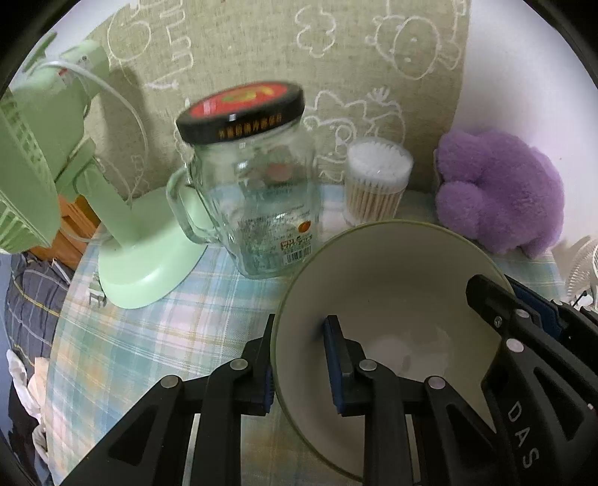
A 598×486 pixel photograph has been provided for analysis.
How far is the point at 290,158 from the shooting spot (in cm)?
11.4

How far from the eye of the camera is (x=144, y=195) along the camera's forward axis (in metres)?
0.255

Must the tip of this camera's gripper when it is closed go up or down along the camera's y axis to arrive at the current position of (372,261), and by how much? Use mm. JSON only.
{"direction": "up", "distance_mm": 34}

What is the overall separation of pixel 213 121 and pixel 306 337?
0.109 metres

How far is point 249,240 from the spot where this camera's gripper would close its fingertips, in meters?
0.062

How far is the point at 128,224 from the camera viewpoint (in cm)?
19.3

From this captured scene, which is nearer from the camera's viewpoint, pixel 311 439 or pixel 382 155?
pixel 311 439

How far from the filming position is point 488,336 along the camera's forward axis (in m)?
0.096

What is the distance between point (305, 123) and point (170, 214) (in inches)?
7.00

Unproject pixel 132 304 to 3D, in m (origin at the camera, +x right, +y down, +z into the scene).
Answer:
(-0.174, 0.045, 0.186)

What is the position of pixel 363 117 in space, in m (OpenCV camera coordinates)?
(0.064, -0.146, 0.196)

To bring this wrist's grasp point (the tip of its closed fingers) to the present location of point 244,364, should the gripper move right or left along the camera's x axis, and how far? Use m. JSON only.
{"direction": "left", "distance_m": 0.021}

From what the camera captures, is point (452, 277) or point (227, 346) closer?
point (452, 277)

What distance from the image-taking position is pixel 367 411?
63mm

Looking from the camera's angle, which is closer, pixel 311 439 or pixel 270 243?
pixel 311 439

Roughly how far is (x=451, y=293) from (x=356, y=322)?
6.3cm

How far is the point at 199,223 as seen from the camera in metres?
0.223

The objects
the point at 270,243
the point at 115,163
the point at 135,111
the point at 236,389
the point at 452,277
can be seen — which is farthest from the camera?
the point at 115,163

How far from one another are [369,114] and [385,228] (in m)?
0.152

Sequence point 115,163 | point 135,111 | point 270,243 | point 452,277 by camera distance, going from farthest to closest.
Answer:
1. point 115,163
2. point 135,111
3. point 270,243
4. point 452,277

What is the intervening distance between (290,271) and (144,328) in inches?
6.06

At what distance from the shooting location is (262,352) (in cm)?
8.6

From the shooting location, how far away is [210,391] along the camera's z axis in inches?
2.40

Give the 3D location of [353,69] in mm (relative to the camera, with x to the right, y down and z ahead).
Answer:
(48, -176, 153)

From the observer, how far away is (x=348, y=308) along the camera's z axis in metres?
0.132

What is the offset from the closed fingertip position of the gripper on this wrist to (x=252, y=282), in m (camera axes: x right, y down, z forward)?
(-0.043, -0.016, 0.068)

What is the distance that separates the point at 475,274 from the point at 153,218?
301mm
